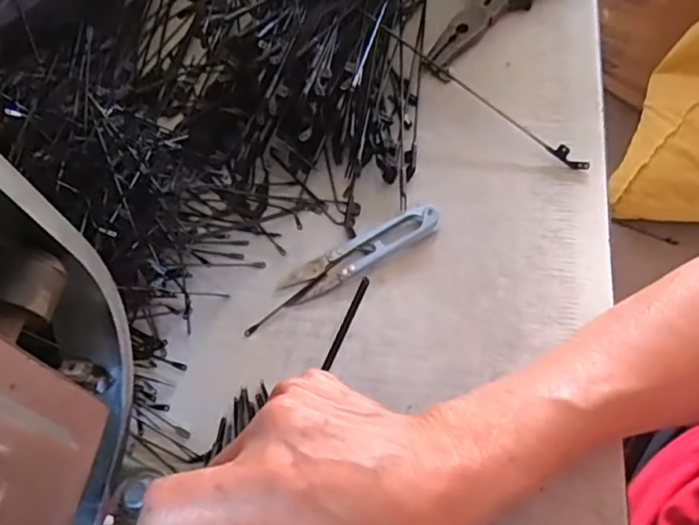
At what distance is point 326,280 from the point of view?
1.160 ft

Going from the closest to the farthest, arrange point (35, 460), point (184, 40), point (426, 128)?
point (35, 460) → point (426, 128) → point (184, 40)

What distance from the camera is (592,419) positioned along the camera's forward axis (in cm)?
25.1

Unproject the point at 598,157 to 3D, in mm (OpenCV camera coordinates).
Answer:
(153, -65, 379)

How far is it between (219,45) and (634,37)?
1.066 metres

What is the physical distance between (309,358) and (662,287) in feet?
0.590

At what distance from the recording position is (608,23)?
3.932 feet

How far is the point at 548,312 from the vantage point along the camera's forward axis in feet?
1.111

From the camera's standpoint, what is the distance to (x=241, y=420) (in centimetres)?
32.2

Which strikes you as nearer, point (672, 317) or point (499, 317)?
point (672, 317)

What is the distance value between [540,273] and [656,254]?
3.122 feet

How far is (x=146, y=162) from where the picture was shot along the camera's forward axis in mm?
352

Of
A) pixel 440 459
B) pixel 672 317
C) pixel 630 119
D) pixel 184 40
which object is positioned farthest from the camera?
pixel 630 119

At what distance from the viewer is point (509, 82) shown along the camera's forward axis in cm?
41.7

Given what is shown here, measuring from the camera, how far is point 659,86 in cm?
116.6

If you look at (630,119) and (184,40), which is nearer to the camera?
(184,40)

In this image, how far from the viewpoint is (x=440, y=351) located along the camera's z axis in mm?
333

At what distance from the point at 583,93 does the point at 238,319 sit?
0.883 ft

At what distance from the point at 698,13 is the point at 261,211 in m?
1.070

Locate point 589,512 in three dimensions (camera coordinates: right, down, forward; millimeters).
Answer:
(112, 117, 286)

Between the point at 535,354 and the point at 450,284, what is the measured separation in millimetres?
60

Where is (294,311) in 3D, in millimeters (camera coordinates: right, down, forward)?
(-31, 28, 350)
